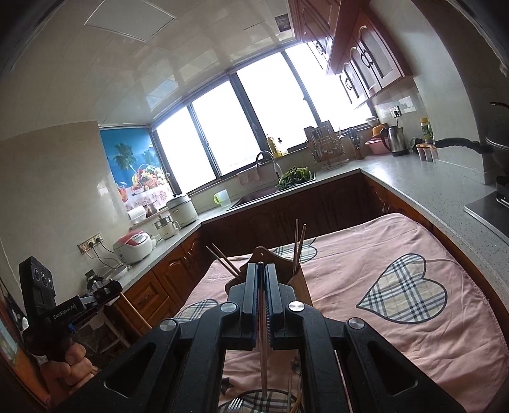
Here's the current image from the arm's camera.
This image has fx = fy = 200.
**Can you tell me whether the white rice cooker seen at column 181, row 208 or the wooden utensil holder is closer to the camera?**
wooden utensil holder

